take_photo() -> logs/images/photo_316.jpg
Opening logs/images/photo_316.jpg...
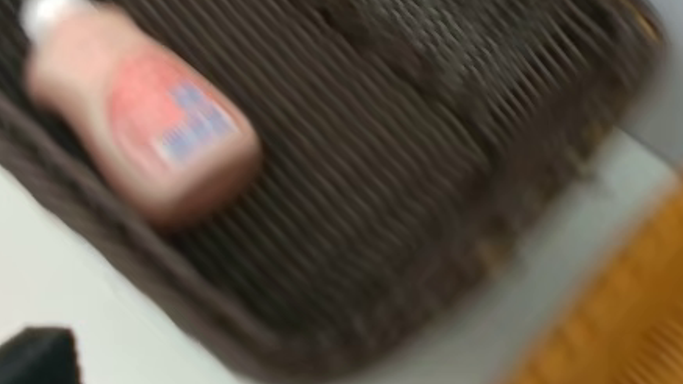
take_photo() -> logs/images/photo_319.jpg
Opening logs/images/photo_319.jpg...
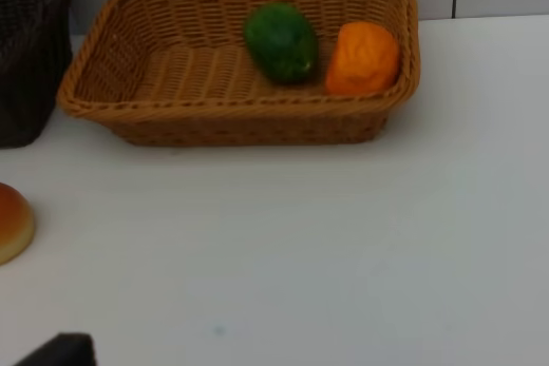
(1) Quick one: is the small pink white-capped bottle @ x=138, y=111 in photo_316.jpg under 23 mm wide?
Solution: No
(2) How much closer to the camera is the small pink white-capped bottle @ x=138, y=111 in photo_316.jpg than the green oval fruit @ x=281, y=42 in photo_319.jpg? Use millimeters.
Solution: 227
